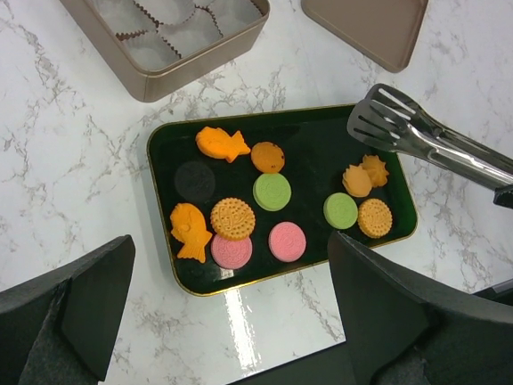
Q1. How should the gripper move laterally to line up with the orange cookie at (x=268, y=159): to the right or to the left? Format: JSON
A1. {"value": "right"}

Q2. Compared with the round black cookie at (x=195, y=183), is the black tray at (x=315, y=143) on the right or the left in the picture? Format: JSON
A2. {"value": "right"}

Q3. In the direction the gripper is pointing, would moving 100 millimeters leave the fingertips short of the round black cookie at (x=195, y=183)? Format: JSON
A3. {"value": true}

